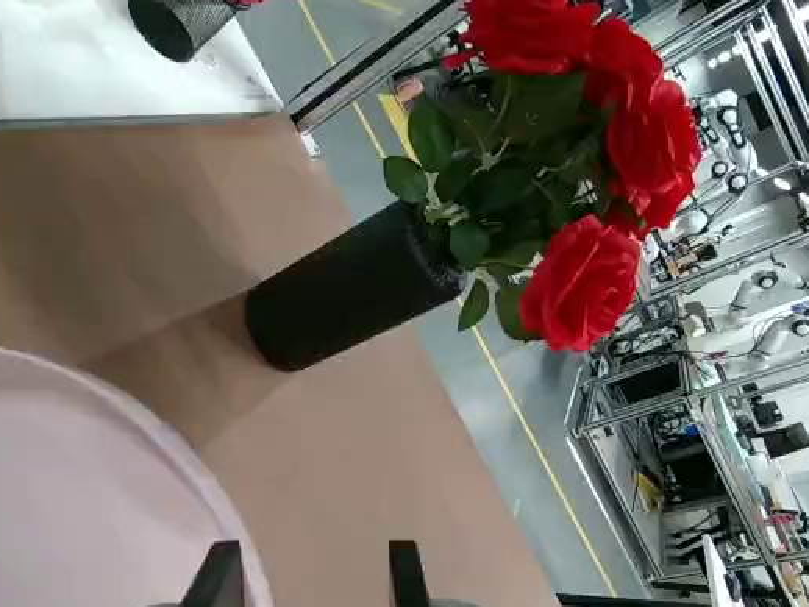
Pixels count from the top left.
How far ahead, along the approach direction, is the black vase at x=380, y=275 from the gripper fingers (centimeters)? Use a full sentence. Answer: The approach depth from the fingertips to the black vase at x=380, y=275 is about 34.9 centimeters.
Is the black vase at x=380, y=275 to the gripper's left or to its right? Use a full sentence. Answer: To grasp the black vase at x=380, y=275, the jaws have to slide right.
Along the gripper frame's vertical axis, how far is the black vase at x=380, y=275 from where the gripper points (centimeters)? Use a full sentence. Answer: According to the wrist camera, the black vase at x=380, y=275 sits relative to the claw's center line at 7.7 centimeters up.
